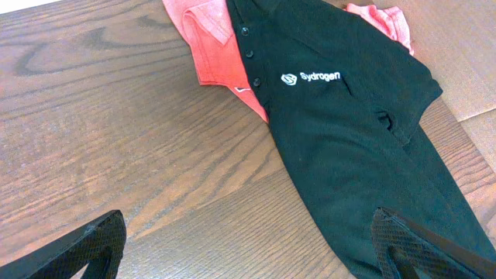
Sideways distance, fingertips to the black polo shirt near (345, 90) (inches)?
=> 5.5 inches right
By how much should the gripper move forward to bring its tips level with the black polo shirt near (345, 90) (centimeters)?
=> 28.1 centimeters
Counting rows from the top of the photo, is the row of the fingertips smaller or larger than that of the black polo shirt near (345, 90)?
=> larger
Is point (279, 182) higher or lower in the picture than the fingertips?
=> higher
